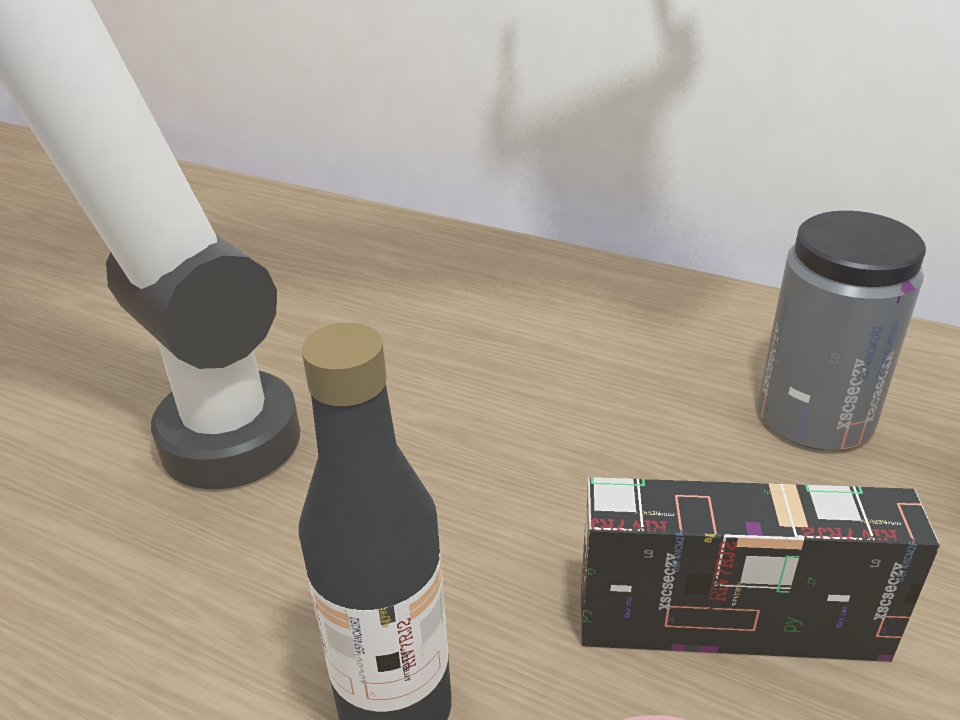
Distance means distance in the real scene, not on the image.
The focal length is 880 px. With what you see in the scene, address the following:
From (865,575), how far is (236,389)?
38.8 centimetres

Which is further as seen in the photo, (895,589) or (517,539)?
(517,539)

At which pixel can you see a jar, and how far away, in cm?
(839, 327), 54.5 cm

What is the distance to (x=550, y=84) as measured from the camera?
851mm

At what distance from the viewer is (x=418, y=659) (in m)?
0.40

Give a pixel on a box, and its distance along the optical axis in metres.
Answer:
[752,567], 0.438 metres

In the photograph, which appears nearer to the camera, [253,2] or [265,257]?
[265,257]

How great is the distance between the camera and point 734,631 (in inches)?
18.43

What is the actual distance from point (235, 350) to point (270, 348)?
18.1cm

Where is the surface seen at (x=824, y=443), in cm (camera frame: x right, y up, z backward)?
(23.5, -5.7, -59.9)

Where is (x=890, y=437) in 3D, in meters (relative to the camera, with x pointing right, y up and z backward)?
(0.289, -0.055, -0.618)

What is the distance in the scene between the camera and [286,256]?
851 mm

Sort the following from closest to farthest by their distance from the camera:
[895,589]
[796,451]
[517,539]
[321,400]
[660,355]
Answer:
[321,400] < [895,589] < [517,539] < [796,451] < [660,355]

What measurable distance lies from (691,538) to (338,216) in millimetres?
597

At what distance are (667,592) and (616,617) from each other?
0.03m

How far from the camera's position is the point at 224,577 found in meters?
0.53

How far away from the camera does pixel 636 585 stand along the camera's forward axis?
0.45 meters

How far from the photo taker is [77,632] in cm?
50.4

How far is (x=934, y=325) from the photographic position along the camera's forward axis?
72.7 cm
